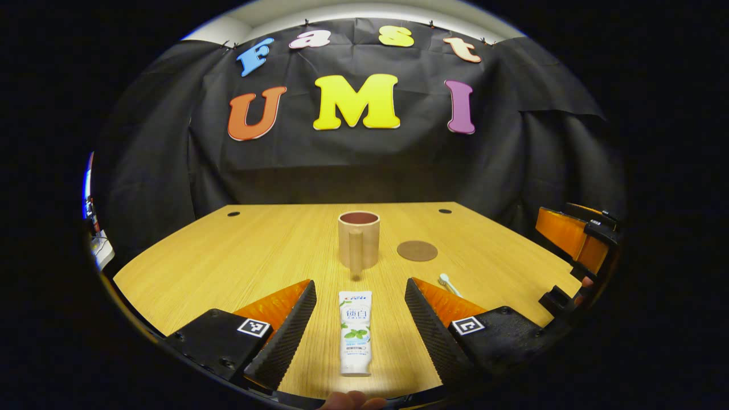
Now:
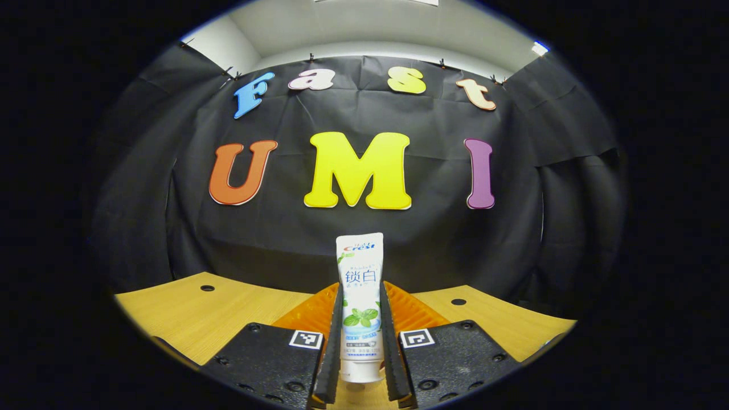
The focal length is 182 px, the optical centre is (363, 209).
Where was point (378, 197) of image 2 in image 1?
[373, 119]
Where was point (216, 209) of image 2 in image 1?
[236, 145]
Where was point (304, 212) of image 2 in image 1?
[314, 134]
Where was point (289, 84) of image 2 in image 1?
[289, 45]
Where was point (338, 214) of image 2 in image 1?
[341, 133]
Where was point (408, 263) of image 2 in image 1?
[400, 170]
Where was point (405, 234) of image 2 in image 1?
[397, 146]
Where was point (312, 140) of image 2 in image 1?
[316, 82]
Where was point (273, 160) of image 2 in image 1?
[284, 101]
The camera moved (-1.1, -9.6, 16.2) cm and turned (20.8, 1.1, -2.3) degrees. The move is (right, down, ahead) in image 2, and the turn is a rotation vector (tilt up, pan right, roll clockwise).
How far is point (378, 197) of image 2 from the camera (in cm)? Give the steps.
In image 1: (373, 119)
Lens distortion: too large to triangulate
Depth by eye ~ 56.1 cm
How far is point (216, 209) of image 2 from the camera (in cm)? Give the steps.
In image 1: (236, 145)
Lens distortion: too large to triangulate
Depth by eye ~ 49.8 cm
